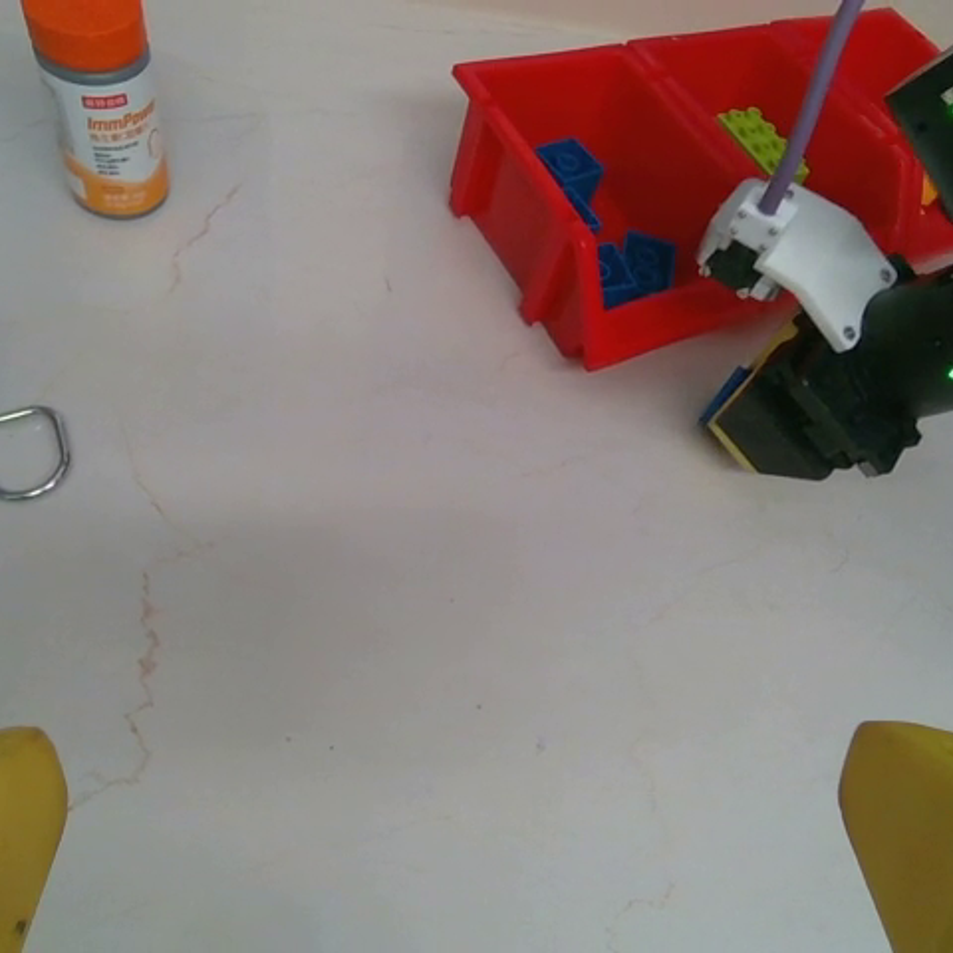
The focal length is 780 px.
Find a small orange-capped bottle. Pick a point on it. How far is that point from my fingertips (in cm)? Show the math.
Where the fingertips would meet: at (450, 766), depth ≈ 9.4 cm
Small orange-capped bottle: at (90, 44), depth ≈ 34.6 cm
Ahead = object depth - fingertip depth = 34.6 - 9.4 = 25.2 cm
Right of the fingertips ≈ -15.7 cm
Down from the fingertips ≈ -22.8 cm
Distance = sqrt(ahead^2 + right^2 + down^2) = sqrt(25.2^2 + (-15.7)^2 + (-22.8)^2) = 37.4 cm
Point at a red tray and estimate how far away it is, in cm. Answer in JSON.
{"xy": [642, 100], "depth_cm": 45.6}
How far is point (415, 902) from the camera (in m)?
0.288
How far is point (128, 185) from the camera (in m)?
0.410
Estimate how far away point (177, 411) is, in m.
0.375
